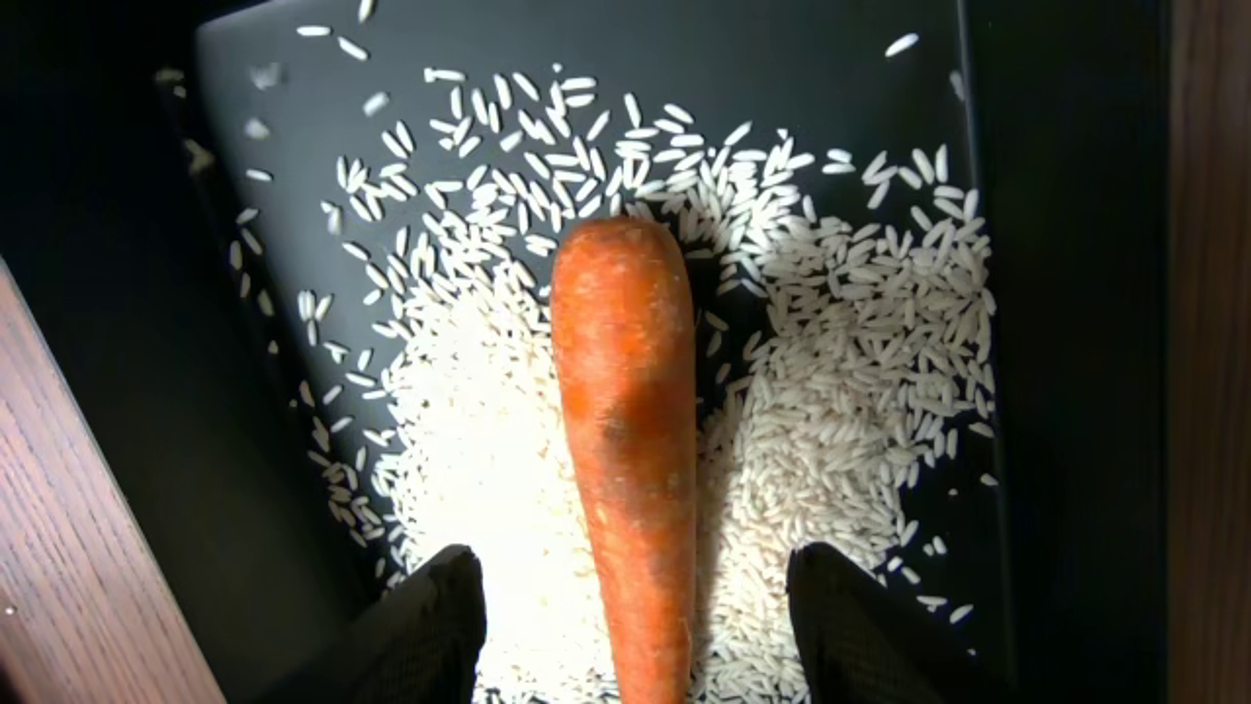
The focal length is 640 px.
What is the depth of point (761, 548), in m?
0.157
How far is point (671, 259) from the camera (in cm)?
12.1
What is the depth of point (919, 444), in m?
0.145
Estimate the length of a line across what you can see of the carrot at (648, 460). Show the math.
Physical size ≈ 2.5 cm
Edge pixels: (576, 466), (695, 457)
Apparent size = √((695 - 576)² + (466 - 457)²) = 119 px
